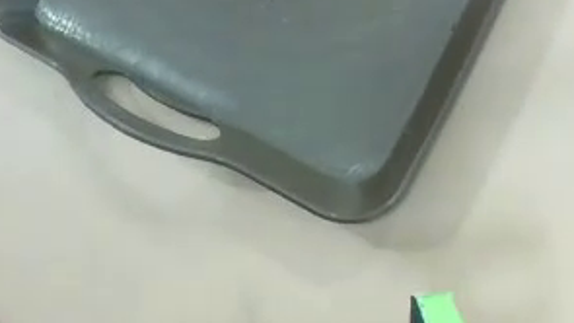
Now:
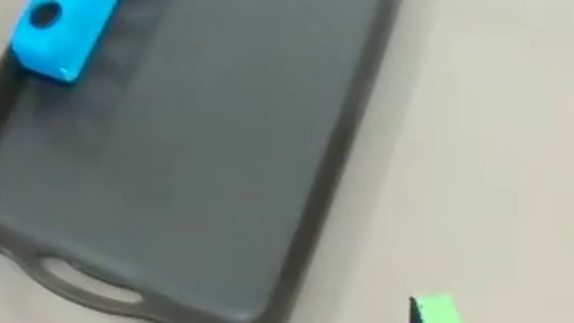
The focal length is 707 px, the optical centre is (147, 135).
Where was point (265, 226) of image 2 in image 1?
[397, 51]
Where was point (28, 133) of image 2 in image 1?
out of view
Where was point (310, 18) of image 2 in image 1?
out of view
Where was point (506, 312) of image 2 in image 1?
out of view
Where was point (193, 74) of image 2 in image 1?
out of view
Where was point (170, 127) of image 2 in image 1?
out of view
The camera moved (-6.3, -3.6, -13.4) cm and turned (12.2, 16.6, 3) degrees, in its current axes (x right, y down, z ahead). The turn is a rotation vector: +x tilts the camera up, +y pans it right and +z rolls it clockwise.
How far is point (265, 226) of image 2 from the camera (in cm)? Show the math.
Same point in image 1: (397, 51)
Lens distortion: too large to triangulate
Depth: about 51.1 cm
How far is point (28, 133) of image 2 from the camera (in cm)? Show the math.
Same point in image 1: out of view, so can't triangulate
Depth: about 57.2 cm
